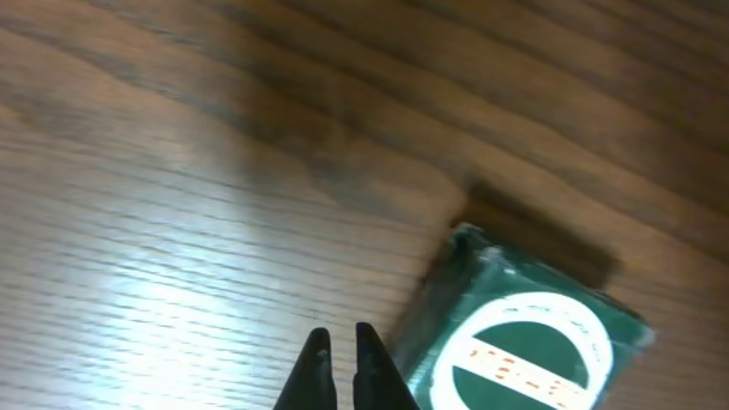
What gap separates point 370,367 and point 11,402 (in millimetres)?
130

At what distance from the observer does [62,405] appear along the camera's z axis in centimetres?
13.8

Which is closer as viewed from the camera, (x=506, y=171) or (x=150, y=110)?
(x=150, y=110)

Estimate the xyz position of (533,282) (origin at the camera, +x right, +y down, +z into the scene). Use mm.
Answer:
(47, 22, 133)

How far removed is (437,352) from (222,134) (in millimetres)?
88

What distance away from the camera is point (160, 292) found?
5.33 inches

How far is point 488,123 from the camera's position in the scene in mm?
144

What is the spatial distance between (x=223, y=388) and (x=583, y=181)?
0.449ft

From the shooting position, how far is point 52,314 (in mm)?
130

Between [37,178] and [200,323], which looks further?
[200,323]

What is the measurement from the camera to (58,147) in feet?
0.393

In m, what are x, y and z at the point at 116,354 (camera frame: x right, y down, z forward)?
(-0.078, 0.047, 0.137)

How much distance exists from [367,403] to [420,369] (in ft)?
0.241

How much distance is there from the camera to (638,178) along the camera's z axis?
0.160 metres

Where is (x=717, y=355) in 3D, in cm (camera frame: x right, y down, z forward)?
(13.7, 5.9, 18.8)

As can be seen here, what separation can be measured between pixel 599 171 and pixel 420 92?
68 mm

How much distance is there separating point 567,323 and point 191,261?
11.3 centimetres

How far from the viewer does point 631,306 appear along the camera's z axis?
0.173m

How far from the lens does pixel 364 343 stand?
86 millimetres

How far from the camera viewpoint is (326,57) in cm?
12.9
